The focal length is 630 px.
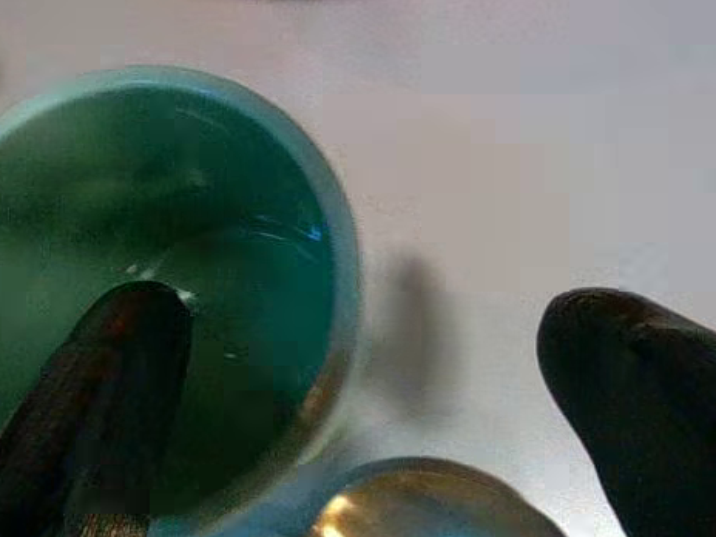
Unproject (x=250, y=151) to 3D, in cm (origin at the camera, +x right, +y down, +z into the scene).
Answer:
(-2.4, -2.6, 13.6)

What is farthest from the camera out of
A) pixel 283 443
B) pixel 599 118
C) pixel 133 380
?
pixel 599 118

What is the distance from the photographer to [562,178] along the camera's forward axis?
0.183 m

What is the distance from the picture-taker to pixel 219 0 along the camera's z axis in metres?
0.203

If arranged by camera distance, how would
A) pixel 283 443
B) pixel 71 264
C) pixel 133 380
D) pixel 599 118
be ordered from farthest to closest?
pixel 599 118 → pixel 71 264 → pixel 283 443 → pixel 133 380

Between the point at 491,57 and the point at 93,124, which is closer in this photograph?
the point at 93,124

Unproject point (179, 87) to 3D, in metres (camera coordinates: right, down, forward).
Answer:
(-0.034, -0.035, 0.118)

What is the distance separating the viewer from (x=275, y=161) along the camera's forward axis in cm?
13.6

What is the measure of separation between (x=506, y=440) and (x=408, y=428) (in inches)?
1.01

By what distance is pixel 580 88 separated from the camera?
7.42 inches

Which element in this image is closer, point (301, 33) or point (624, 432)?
point (624, 432)

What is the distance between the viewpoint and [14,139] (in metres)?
0.119

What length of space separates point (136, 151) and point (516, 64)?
118mm

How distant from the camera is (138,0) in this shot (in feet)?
0.671

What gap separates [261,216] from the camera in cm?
17.5

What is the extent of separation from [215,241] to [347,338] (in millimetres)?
80

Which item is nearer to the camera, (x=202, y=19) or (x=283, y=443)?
(x=283, y=443)

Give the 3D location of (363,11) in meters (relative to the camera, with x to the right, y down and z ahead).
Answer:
(0.002, -0.082, 0.198)

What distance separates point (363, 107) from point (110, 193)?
82mm

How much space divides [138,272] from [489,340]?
10.0 cm

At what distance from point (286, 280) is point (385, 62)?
0.246 feet

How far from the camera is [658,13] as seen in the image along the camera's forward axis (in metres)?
0.193

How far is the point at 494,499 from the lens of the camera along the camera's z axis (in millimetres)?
161
